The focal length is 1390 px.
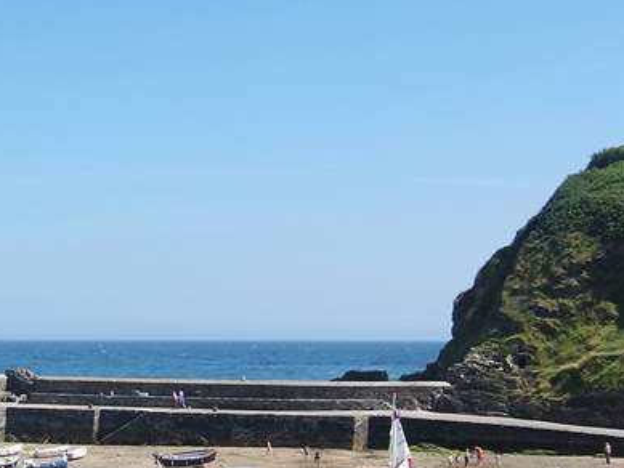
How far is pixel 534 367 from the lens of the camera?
61.8 meters

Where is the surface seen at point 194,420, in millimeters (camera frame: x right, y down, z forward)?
(-4890, 7905, 58729)

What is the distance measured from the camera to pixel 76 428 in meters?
60.0

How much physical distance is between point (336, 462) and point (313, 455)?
1.64m

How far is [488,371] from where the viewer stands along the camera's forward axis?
61.7 meters

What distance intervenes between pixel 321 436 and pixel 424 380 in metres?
12.8

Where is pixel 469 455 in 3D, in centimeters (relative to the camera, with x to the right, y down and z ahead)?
(574, 828, 5306)

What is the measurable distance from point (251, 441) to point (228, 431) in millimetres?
1090

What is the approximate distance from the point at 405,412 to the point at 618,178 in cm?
2066

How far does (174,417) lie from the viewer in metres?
59.1

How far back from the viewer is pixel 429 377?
7083 centimetres

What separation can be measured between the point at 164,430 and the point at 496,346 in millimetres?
14960

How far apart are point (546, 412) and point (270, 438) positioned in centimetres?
1122

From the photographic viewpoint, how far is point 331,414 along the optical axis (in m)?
57.4

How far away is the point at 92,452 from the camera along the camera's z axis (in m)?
57.6

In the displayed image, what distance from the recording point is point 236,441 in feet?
190

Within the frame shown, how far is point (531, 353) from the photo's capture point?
62434 mm

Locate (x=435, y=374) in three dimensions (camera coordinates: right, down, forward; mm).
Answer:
(5985, 6992, 70705)
